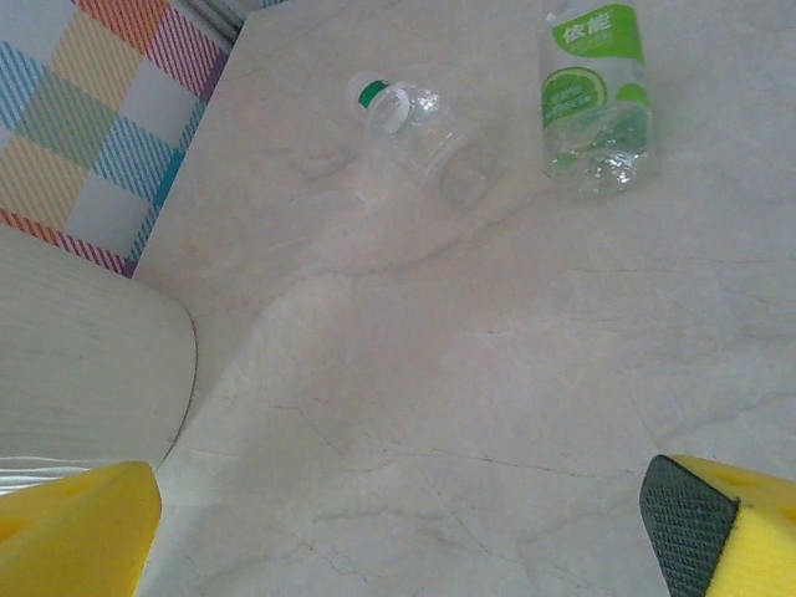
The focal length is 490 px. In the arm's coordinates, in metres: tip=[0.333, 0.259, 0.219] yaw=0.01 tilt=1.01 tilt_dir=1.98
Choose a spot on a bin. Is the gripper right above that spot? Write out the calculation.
Bin: pixel (87, 355)
Spot straight below the gripper: (609, 510)
Gap right in the image ≈ -0.359 m
Gap up in the image ≈ 0.122 m
Image right, in the arm's axes = (cos(yaw), sin(yaw)) = (cos(0.01), sin(0.01)) = (1.000, 0.010)
Image up, in the arm's axes = (-sin(yaw), cos(yaw)) = (-0.010, 1.000)
Move = gap right × image right + gap up × image up = -0.359 × (1.000, 0.010) + 0.122 × (-0.010, 1.000) = (-0.360, 0.118) m
Target = tip + move = (0.333, 0.259) + (-0.360, 0.118) = (-0.027, 0.377) m
Distance to move = √((-0.360)² + 0.118²) = 0.379 m
Lined up (within 0.02 m)? 0.379 ≥ 0.02, so no
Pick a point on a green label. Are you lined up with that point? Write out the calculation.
Green label: pixel (596, 95)
Spot straight below the gripper: (609, 510)
Gap right in the image ≈ 0.043 m, ignoring height (the point only appears left of the landing spot because of the viewpoint)
Gap up in the image ≈ 0.209 m
Image right, in the arm's axes = (cos(yaw), sin(yaw)) = (cos(0.01), sin(0.01)) = (1.000, 0.010)
Image up, in the arm's axes = (-sin(yaw), cos(yaw)) = (-0.010, 1.000)
Move = gap right × image right + gap up × image up = 0.043 × (1.000, 0.010) + 0.209 × (-0.010, 1.000) = (0.041, 0.209) m
Target = tip + move = (0.333, 0.259) + (0.041, 0.209) = (0.374, 0.468) m
Distance to move = √(0.041² + 0.209²) = 0.213 m
Lined up (within 0.02 m)? 0.213 ≥ 0.02, so no
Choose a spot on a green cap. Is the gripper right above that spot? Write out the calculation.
Green cap: pixel (372, 93)
Spot straight below the gripper: (609, 510)
Gap right in the image ≈ -0.113 m
Gap up in the image ≈ 0.311 m
Image right, in the arm's axes = (cos(yaw), sin(yaw)) = (cos(0.01), sin(0.01)) = (1.000, 0.010)
Image up, in the arm's axes = (-sin(yaw), cos(yaw)) = (-0.010, 1.000)
Move = gap right × image right + gap up × image up = -0.113 × (1.000, 0.010) + 0.311 × (-0.010, 1.000) = (-0.116, 0.310) m
Target = tip + move = (0.333, 0.259) + (-0.116, 0.310) = (0.217, 0.569) m
Distance to move = √((-0.116)² + 0.310²) = 0.331 m
Lined up (within 0.02 m)? 0.331 ≥ 0.02, so no
